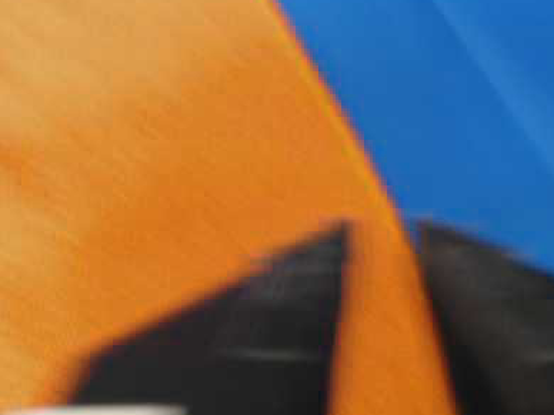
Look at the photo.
In the real scene, the point at (34,193) and the point at (34,321) are separated by 52 millimeters, point to point.
The camera is separated from the point at (220,130) by 359 millimeters.
As far as I can tell, the point at (34,321) is 335 millimeters from the camera.
Along the camera's viewing axis, the point at (34,193) is 359 millimeters out.
Looking through the camera, the point at (82,310) is about 333 millimeters away.
The camera's distance to the point at (64,354) comes out to 326 millimeters.
The distance of the point at (82,310) from the point at (64,354) is about 17 millimeters.
